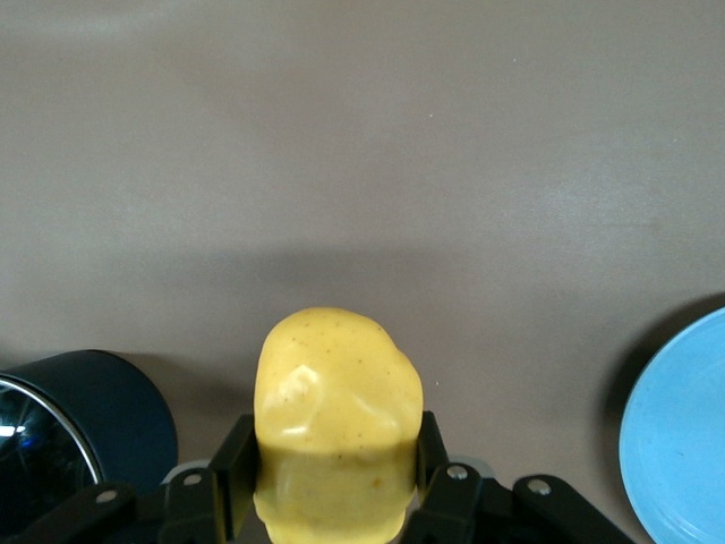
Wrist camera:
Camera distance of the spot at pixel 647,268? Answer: The spot at pixel 647,268 sits about 28.6 cm away.
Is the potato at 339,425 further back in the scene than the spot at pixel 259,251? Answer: No
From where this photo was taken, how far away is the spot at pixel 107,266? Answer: The spot at pixel 107,266 sits about 36.0 cm away.
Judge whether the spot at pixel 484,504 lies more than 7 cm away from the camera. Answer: Yes
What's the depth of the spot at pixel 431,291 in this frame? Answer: I'd say 31.4 cm.
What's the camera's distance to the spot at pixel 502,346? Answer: Close to 30.7 cm.
